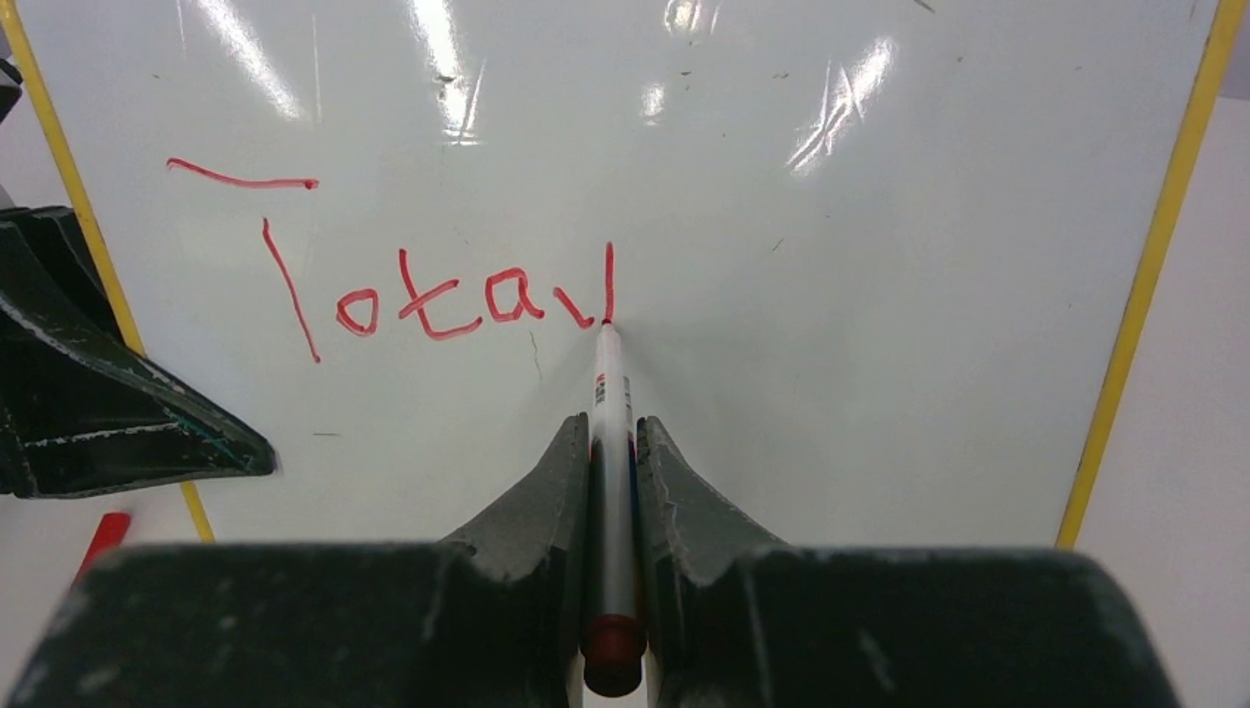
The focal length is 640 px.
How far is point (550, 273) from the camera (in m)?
0.207
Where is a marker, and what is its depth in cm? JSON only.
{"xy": [613, 637], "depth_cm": 8.6}
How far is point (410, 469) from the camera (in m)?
0.250
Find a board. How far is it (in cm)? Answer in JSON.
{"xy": [835, 185], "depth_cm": 18.6}
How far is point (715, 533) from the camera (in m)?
0.081
